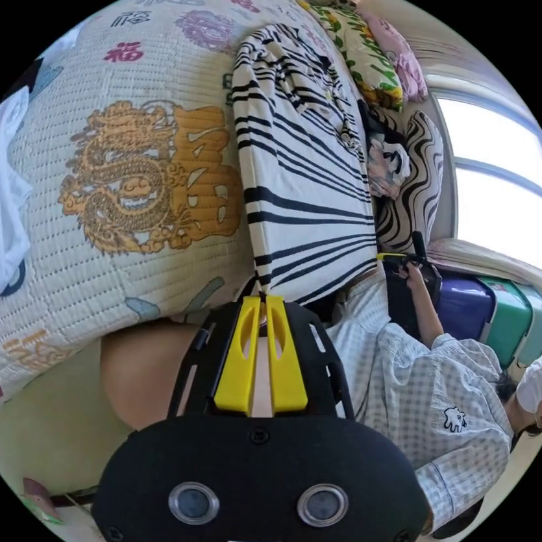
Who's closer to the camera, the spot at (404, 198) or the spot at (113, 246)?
spot at (113, 246)
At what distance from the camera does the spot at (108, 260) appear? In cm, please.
11
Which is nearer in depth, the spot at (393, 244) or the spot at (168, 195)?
spot at (168, 195)
